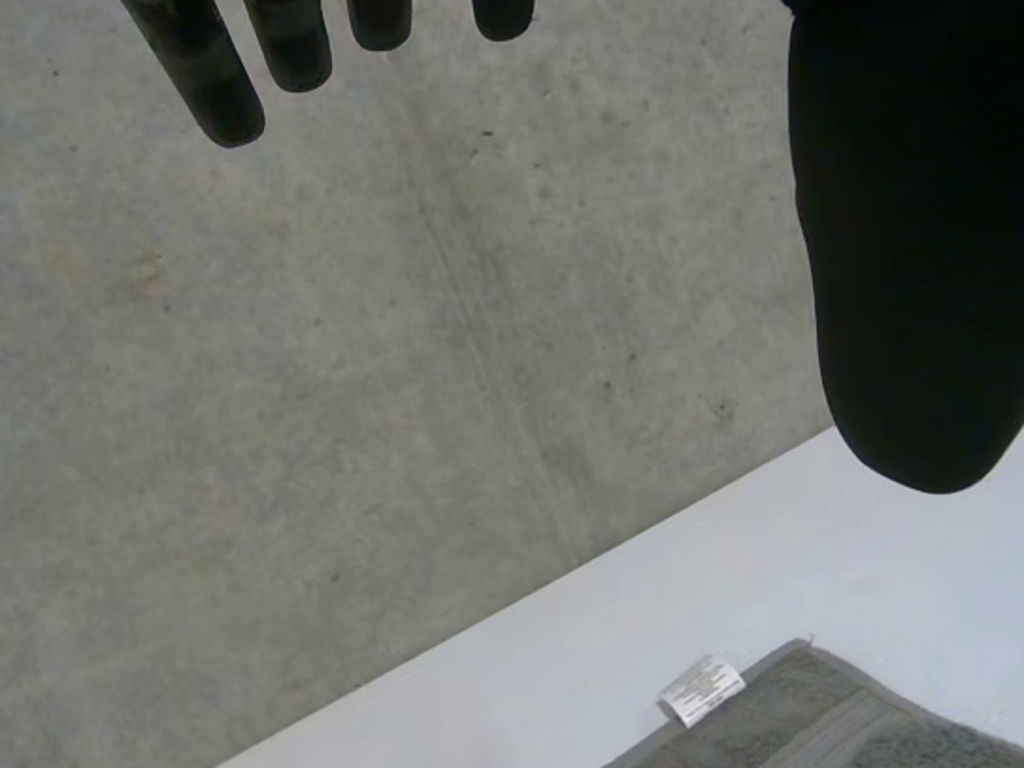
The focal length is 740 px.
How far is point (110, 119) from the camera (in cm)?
60.6
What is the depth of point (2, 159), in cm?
58.2
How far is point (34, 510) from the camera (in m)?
0.586
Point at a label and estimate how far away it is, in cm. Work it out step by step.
Position in the image: (698, 689)
Edges: (668, 714), (731, 666)
Span in the image = sqrt((731 - 668)^2 + (714 - 666)^2) = 79 px
Physical span ≈ 4.9 cm
Distance = focal length * physical span / span in the image = 740 * 4.9 / 79 = 45.9 cm
